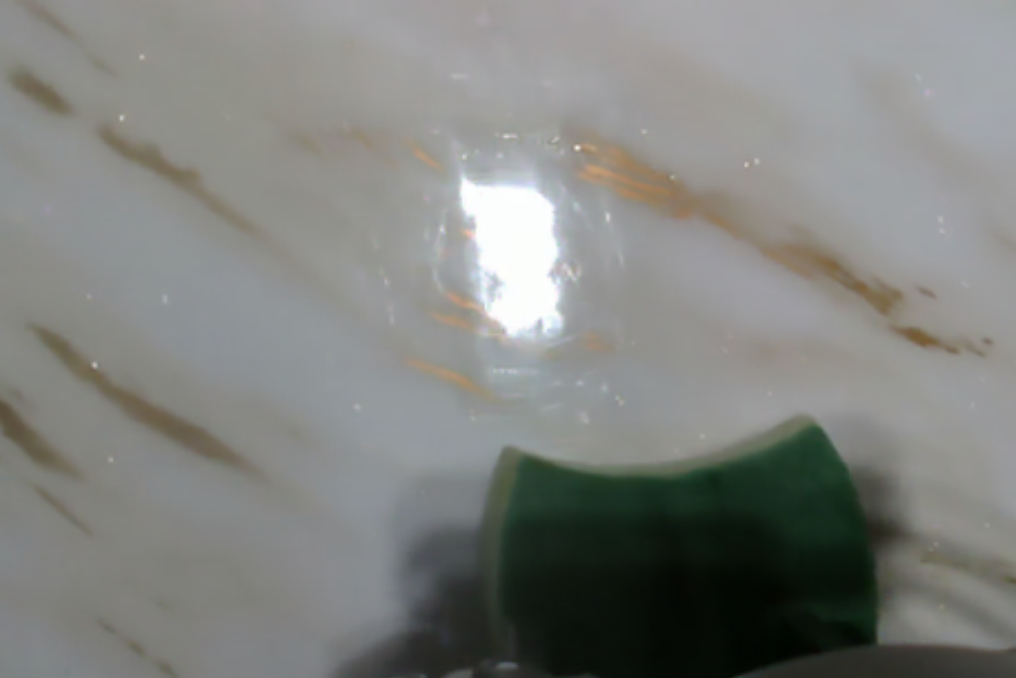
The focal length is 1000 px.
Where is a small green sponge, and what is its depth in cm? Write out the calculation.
Position in the image: (681, 574)
Edges: (486, 589), (867, 549)
Apparent span = sqrt((867 - 486)**2 + (589 - 549)**2) = 383 px
Physical span ~ 10.6 cm
Distance = focal length * physical span / apparent span = 1000 * 10.6 / 383 = 27.7 cm
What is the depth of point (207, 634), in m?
0.287
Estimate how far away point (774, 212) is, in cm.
28.9
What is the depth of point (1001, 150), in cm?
29.0
